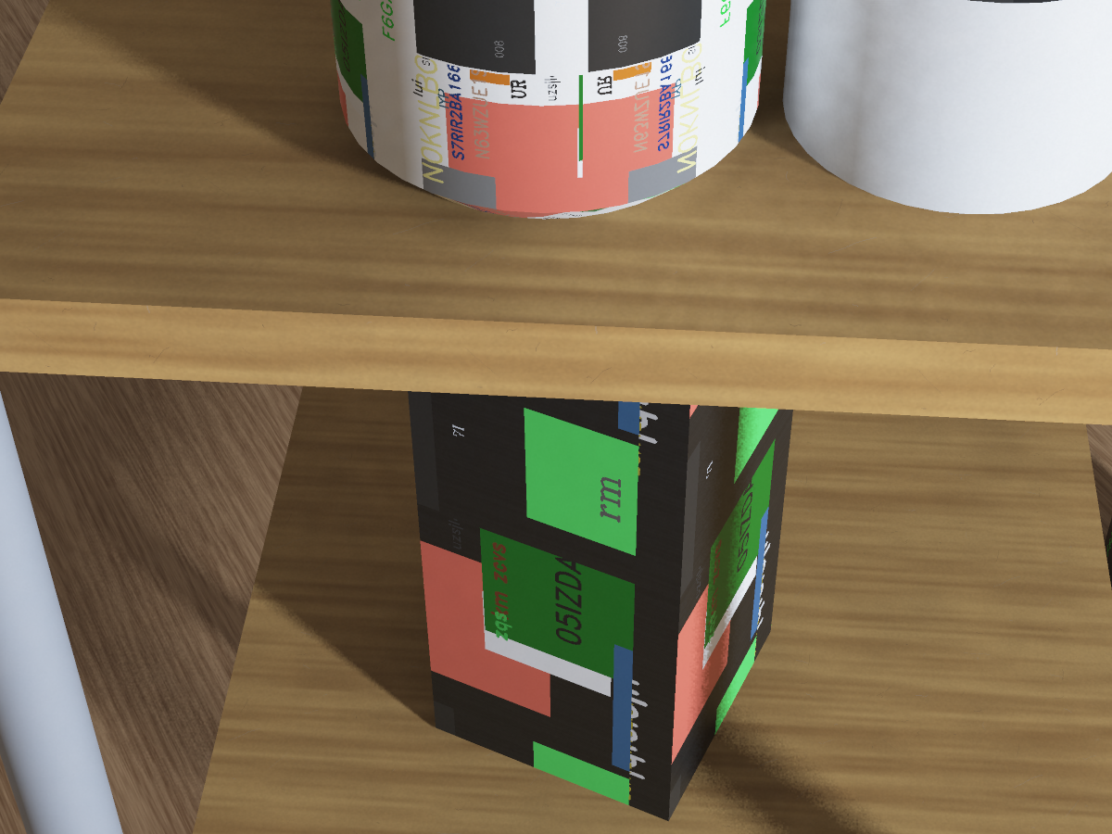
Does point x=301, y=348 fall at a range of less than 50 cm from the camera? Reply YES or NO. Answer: YES
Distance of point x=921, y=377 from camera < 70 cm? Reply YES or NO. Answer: YES
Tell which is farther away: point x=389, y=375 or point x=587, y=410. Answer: point x=587, y=410
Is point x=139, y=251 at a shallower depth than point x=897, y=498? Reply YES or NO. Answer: YES
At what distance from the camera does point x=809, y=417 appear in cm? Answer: 63.2 cm
